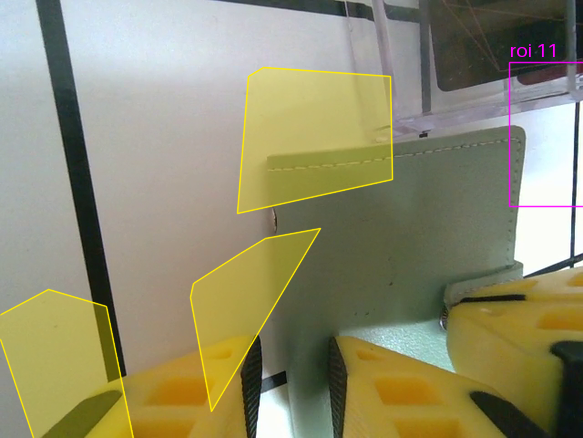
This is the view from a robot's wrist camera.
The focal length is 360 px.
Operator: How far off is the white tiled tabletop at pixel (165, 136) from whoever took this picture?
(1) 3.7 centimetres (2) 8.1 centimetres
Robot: 2
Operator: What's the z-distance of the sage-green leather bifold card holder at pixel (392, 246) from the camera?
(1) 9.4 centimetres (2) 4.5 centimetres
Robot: 1
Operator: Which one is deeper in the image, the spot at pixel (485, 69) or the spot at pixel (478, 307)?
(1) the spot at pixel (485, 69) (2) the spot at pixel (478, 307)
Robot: 1
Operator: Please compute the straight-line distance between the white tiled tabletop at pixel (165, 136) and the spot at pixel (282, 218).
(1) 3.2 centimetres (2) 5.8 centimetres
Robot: 1
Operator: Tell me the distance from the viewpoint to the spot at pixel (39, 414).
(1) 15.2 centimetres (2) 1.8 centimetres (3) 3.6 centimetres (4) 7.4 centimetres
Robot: 4
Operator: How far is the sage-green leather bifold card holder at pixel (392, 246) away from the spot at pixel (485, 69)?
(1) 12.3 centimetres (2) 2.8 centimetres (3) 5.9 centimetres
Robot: 3
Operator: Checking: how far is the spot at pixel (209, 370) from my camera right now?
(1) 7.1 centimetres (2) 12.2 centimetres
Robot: 1
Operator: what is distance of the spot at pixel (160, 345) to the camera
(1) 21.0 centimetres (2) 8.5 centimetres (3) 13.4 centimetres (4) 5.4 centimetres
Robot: 2
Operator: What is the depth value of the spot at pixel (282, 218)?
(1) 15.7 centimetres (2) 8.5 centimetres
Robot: 2
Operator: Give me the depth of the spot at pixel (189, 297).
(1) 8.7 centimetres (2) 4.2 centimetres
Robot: 1
